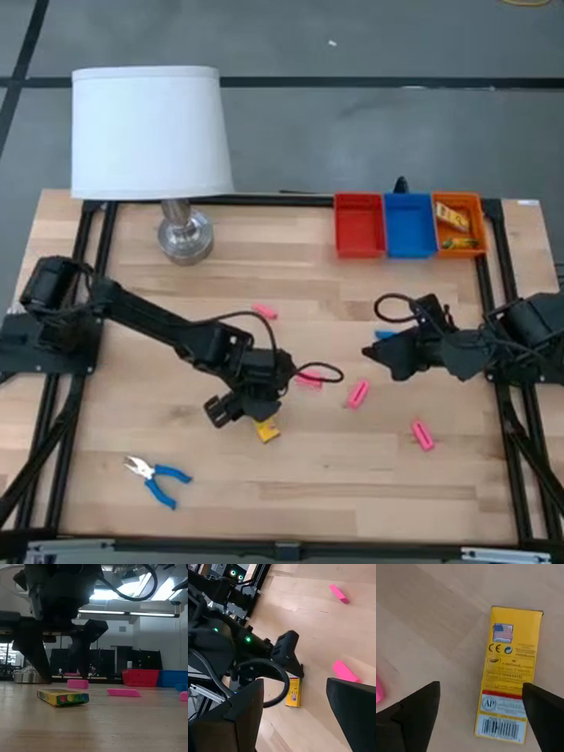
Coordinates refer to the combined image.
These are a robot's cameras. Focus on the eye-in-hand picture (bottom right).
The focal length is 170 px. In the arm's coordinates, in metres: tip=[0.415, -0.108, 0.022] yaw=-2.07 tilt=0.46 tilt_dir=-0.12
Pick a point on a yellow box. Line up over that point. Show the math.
Yellow box: at (508, 670)
Where the gripper would land: (482, 687)
Offset right in the picture: about 0.018 m
Offset up in the picture: about 0.012 m
Picture right, in the arm's axes = (cos(yaw), sin(yaw)) = (cos(-2.07), sin(-2.07)) = (-0.479, -0.878)
Picture up, in the arm's axes = (-sin(yaw), cos(yaw)) = (0.878, -0.479)
Move = offset right * picture right + offset up * picture up = 0.018 * (-0.479, -0.878) + 0.012 * (0.878, -0.479) = (0.002, -0.022) m
Goal = tip + move = (0.415, -0.108) + (0.002, -0.022) = (0.417, -0.130) m
Length of the move = sqrt(0.002^2 + (-0.022)^2) = 0.022 m
Lined up before the move (within 0.02 m)? 0.022 >= 0.02, so no
